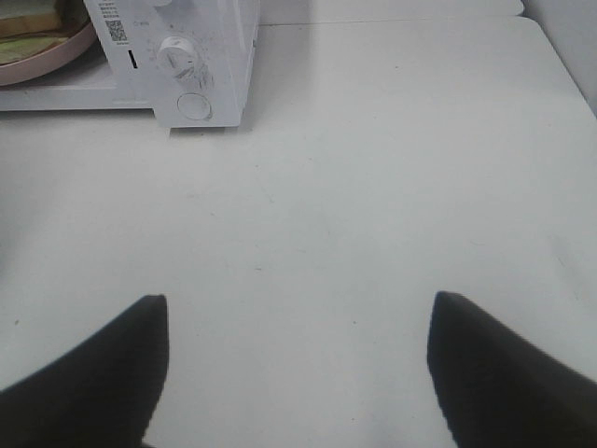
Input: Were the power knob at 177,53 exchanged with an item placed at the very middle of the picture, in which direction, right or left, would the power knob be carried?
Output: Right.
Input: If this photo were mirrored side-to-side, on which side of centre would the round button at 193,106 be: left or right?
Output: Right.
